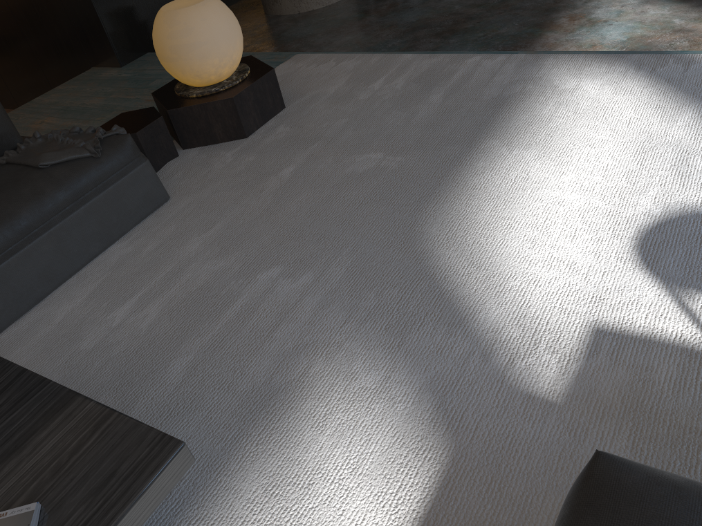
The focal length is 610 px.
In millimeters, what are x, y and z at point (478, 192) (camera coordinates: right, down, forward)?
(495, -273, 2372)

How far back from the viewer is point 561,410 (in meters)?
1.53

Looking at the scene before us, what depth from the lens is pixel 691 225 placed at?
1.97 metres

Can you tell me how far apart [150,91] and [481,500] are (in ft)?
12.1

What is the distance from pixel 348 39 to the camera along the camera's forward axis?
5.64m

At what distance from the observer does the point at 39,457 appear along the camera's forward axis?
1.34 meters

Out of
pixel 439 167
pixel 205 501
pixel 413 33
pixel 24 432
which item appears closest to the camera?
pixel 24 432

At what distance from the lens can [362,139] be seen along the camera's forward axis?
2.93 meters

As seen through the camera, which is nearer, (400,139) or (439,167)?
(439,167)

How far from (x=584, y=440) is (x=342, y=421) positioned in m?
0.61

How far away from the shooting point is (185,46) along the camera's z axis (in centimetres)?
303

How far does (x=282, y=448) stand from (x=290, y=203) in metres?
1.23

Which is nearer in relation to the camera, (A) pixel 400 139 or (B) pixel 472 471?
(B) pixel 472 471

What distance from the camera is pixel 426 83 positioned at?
331cm

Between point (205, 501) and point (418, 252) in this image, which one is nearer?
point (205, 501)

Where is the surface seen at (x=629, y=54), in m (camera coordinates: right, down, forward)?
(1.40, -1.05, 3.08)

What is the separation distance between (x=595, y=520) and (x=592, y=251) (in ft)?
3.86

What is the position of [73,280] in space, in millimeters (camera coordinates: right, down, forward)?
(-1119, 72, 2477)

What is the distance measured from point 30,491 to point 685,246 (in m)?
1.89

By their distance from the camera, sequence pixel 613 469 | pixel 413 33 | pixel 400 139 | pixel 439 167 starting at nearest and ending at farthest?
pixel 613 469 < pixel 439 167 < pixel 400 139 < pixel 413 33

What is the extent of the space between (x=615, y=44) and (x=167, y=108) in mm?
3132

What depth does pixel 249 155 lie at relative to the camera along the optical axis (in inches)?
120

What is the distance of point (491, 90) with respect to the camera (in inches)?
121
